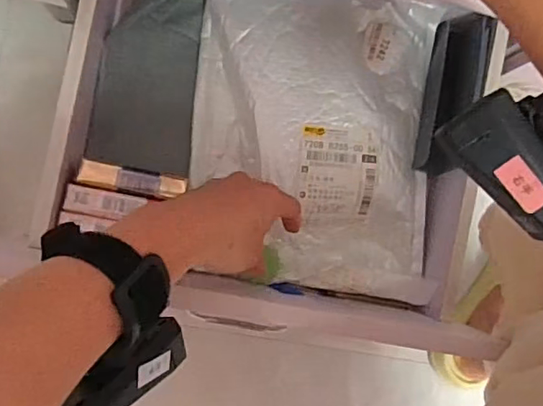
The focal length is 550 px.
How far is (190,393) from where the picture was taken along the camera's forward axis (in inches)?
24.59

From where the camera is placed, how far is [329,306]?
47.4 cm

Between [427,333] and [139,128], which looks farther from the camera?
[139,128]

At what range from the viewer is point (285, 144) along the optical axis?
0.48 m

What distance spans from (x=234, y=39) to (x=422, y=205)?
0.763 ft

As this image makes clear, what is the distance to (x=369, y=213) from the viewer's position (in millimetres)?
506

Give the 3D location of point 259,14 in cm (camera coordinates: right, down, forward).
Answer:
(-1.0, -16.4, 47.9)

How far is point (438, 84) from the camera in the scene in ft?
1.71

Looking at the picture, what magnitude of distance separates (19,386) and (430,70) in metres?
0.46

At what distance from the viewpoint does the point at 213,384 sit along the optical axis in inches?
24.95

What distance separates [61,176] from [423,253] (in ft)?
1.08

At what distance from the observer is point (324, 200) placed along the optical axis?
488mm

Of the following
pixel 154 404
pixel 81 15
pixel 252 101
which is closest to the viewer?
pixel 81 15

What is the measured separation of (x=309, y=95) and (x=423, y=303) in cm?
21.3

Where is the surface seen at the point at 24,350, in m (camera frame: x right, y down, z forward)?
(-0.091, 0.054, 0.203)

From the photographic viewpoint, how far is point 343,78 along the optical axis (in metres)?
0.48

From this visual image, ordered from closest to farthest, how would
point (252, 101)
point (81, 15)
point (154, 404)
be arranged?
point (81, 15) < point (252, 101) < point (154, 404)

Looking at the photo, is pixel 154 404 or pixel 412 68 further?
pixel 154 404

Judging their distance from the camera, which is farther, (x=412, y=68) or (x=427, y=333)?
(x=412, y=68)

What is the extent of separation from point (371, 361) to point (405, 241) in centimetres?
21.7

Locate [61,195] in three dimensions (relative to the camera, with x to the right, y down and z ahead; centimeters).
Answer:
(-16.4, -0.6, 43.5)

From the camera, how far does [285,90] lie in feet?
1.57

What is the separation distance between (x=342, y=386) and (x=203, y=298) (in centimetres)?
29.4
